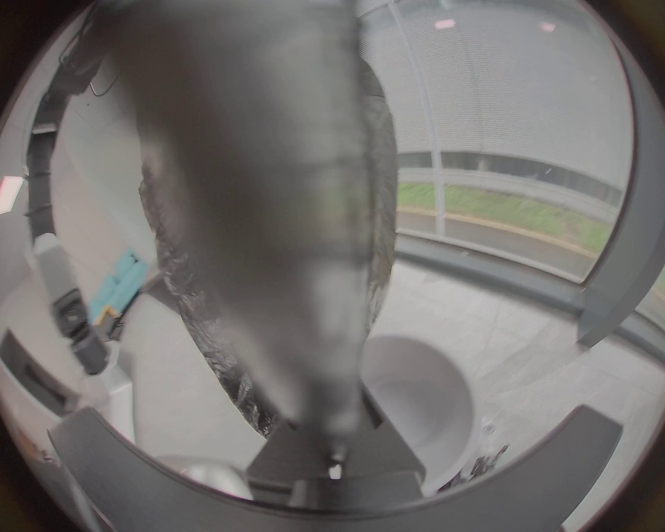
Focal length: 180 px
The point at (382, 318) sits fifty-one centimetres from the camera.
